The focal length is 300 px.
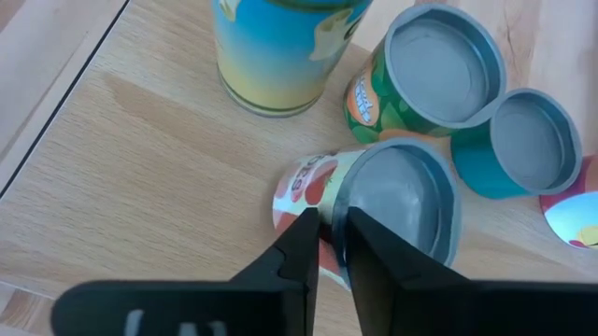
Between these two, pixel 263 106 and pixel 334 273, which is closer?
pixel 334 273

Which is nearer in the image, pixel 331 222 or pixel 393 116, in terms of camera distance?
pixel 331 222

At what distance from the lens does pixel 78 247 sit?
5.39 inches

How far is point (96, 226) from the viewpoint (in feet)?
0.46

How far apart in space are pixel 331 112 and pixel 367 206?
0.08 meters

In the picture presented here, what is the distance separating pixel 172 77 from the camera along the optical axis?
0.16 meters

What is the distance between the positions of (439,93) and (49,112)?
7.01 inches

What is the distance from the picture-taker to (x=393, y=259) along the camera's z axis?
0.220ft

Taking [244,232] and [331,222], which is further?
[244,232]

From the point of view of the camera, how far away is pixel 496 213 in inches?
7.26

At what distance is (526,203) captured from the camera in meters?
0.19

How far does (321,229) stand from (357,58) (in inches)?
4.71

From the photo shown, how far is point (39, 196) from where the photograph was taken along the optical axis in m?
0.14

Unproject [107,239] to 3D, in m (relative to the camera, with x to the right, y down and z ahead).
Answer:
(-0.091, 0.032, 0.139)

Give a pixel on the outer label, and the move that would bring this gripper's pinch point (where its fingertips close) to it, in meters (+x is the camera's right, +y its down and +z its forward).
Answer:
(288,200), offset (-0.017, -0.005, 0.022)

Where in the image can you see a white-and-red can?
(375, 215)

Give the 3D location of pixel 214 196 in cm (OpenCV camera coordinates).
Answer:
(-4.4, 1.3, 15.1)

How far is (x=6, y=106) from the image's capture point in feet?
0.57

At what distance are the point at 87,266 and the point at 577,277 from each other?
0.909ft
